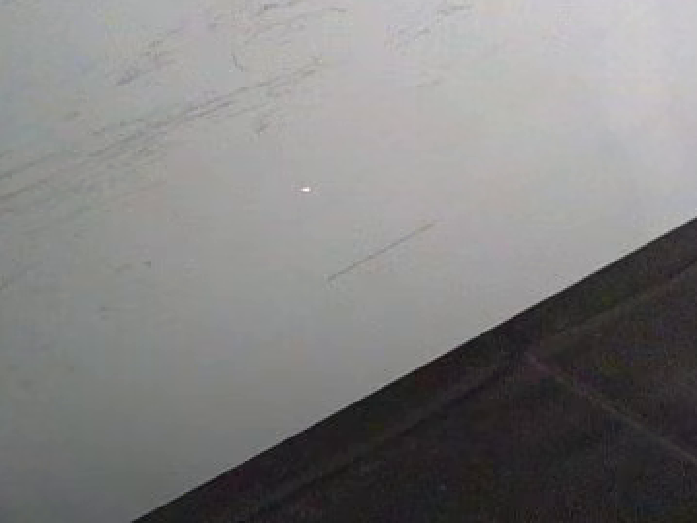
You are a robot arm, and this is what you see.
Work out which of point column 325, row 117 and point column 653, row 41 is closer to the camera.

Point column 325, row 117.

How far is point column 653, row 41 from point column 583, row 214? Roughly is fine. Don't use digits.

Nineteen centimetres.

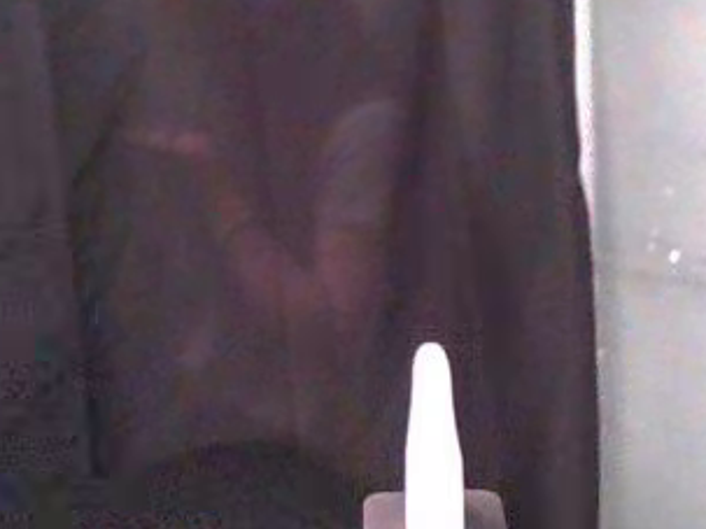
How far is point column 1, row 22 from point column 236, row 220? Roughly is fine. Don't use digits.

Twenty-seven centimetres.

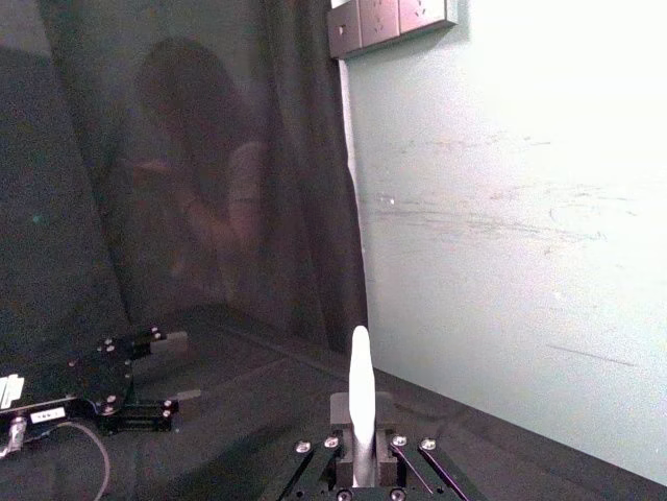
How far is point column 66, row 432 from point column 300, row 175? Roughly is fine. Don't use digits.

Sixty centimetres.

